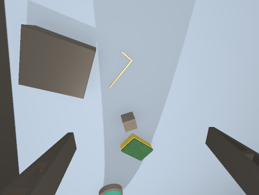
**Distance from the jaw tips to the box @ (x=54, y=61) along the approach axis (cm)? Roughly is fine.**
13 cm.

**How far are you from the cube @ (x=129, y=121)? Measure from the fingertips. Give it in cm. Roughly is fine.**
21 cm.

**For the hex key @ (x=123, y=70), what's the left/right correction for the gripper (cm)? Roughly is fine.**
Left by 2 cm.

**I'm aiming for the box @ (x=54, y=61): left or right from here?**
Left.

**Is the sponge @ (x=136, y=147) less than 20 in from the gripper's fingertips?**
Yes.

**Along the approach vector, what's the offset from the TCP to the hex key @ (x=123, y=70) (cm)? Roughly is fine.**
20 cm.

